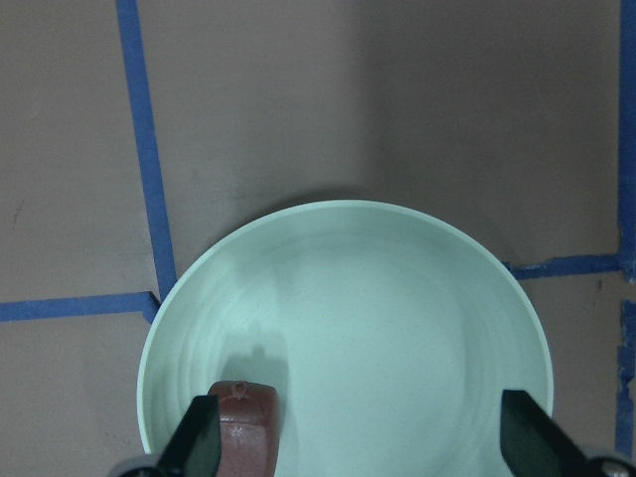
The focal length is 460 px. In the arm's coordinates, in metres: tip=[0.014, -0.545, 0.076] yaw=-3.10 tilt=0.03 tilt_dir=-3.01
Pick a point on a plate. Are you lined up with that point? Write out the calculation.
Plate: at (390, 330)
Going straight down, the gripper lands at: (342, 335)
Offset right in the picture ≈ 0.024 m
Offset up in the picture ≈ 0.002 m
Picture right, in the arm's axes = (cos(yaw), sin(yaw)) = (cos(-3.10), sin(-3.10)) = (-0.999, -0.042)
Picture up, in the arm's axes = (-sin(yaw), cos(yaw)) = (0.042, -0.999)
Move = offset right × picture right + offset up × picture up = 0.024 × (-0.999, -0.042) + 0.002 × (0.042, -0.999) = (-0.024, -0.003) m
Target = tip + move = (0.014, -0.545) + (-0.024, -0.003) = (-0.010, -0.548) m
Distance to move = √((-0.024)² + (-0.003)²) = 0.024 m
Lined up (within 0.02 m)? 0.024 ≥ 0.02, so no
